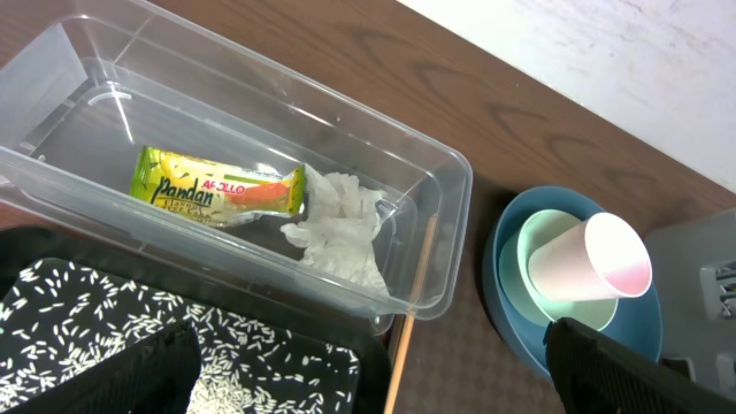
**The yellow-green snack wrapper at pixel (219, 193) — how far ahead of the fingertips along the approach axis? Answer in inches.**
The yellow-green snack wrapper at pixel (219, 193) is 8.2 in ahead.

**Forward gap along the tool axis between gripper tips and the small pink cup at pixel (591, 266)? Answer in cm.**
Looks like 19.4 cm.

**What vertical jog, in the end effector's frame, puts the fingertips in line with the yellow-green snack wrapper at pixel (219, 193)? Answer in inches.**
The TCP, moving up or down in the gripper frame to center on the yellow-green snack wrapper at pixel (219, 193), needs to go 2.0 in down.

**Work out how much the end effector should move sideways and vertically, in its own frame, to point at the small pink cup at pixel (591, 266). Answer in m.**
The in-plane displacement from the gripper axis to the small pink cup at pixel (591, 266) amounts to 0.190 m right and 0.113 m down.

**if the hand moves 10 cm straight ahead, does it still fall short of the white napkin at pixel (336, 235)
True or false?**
true

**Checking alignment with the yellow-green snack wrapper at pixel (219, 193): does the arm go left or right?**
Pretty sure it's left.

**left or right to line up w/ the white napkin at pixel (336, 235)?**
Going by the photo, left.

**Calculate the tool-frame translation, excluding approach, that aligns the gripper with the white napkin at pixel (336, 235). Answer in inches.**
The in-plane displacement from the gripper axis to the white napkin at pixel (336, 235) amounts to 1.0 in left and 3.0 in down.

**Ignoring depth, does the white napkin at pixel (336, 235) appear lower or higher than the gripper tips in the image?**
The white napkin at pixel (336, 235) is higher in the image.

